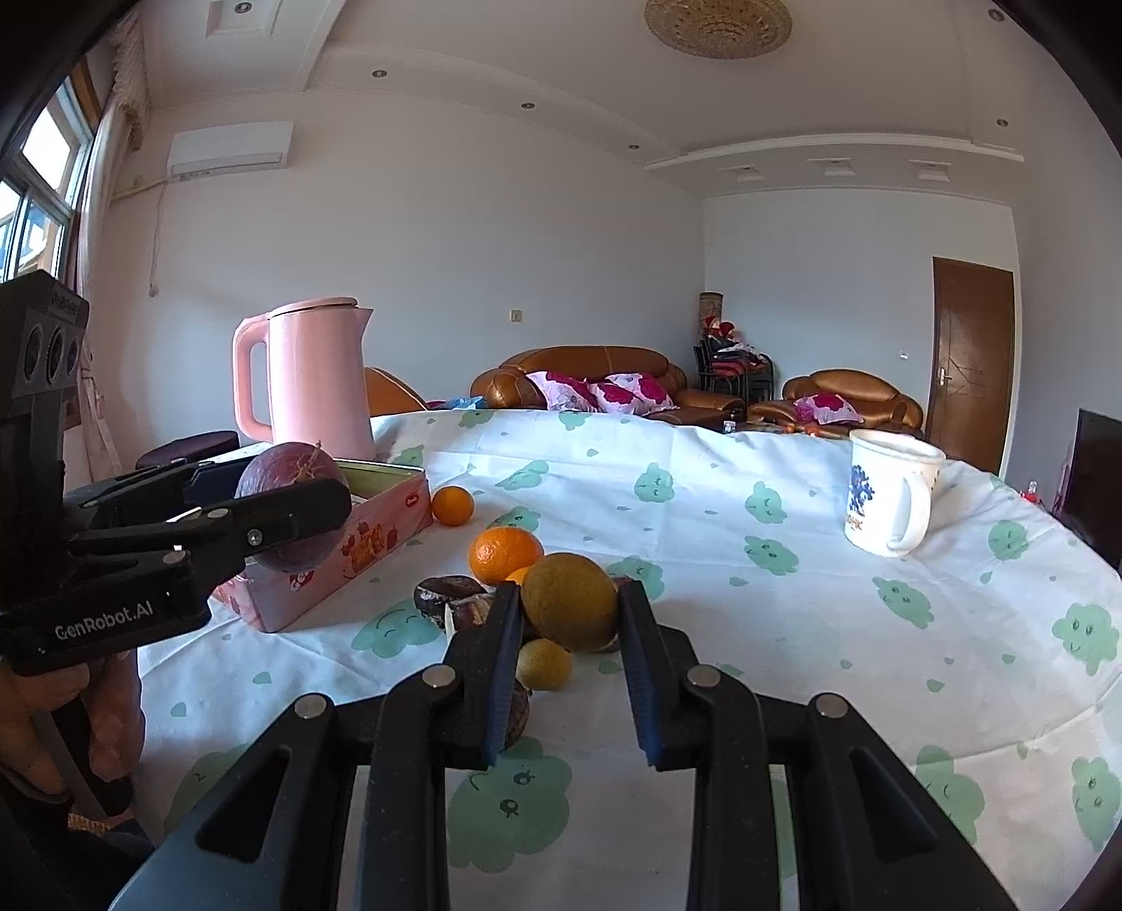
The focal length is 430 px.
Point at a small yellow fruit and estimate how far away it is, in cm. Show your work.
Pixel: (570, 605)
Edges: (569, 553), (569, 650)
Size in pixels = 650 - 553 = 97 px
Actual size ≈ 2.6 cm
Depth = focal length * actual size / size in pixels = 430 * 2.6 / 97 = 11.5 cm
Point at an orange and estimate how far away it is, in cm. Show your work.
Pixel: (496, 551)
Edges: (471, 569), (531, 533)
Size in pixels = sqrt((531 - 471)^2 + (569 - 533)^2) = 70 px
Actual size ≈ 4.5 cm
Depth = focal length * actual size / size in pixels = 430 * 4.5 / 70 = 27.6 cm
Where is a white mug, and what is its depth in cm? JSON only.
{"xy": [894, 472], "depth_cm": 27.8}
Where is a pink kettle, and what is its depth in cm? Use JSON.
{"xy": [313, 340], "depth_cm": 42.3}
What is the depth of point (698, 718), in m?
0.069
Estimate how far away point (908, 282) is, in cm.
271.8
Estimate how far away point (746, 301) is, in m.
4.071
